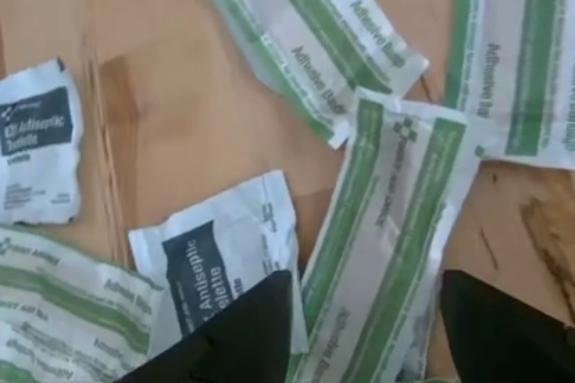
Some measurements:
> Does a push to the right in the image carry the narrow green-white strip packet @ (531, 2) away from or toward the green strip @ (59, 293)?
away from
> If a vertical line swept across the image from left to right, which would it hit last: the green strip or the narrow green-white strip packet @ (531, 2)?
the narrow green-white strip packet
